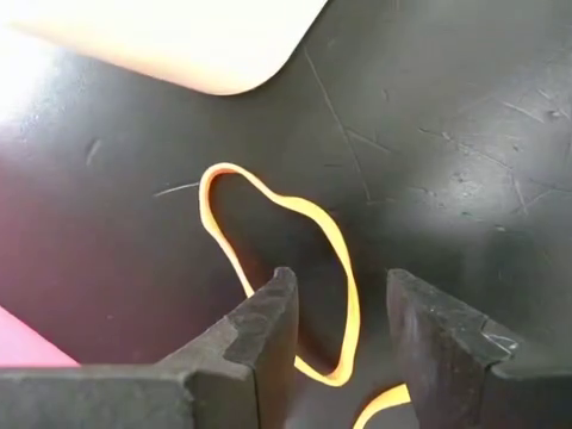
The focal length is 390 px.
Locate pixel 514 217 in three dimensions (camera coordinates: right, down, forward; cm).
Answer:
(6.8, 0.1, 11.1)

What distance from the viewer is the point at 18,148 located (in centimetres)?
13.7

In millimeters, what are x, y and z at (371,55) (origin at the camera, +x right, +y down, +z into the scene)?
(26, -48, 114)

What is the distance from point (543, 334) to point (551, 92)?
7.2cm

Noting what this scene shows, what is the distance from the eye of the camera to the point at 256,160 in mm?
123

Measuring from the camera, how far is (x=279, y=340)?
2.99 inches

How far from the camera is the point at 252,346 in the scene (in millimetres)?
64

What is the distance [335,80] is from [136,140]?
0.067m

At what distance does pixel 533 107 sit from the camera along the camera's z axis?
4.23 inches

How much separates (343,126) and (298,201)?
0.027m

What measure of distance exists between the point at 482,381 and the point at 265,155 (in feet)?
0.285

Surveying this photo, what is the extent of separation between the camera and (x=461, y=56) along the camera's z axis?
0.110 metres

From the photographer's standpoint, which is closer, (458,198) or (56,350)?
(458,198)

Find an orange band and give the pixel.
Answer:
(283, 221)

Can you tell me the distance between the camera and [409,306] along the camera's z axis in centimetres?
8.6

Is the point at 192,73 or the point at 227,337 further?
the point at 192,73

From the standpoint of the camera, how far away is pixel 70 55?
5.16 inches

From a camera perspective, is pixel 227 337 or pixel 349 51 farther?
pixel 349 51
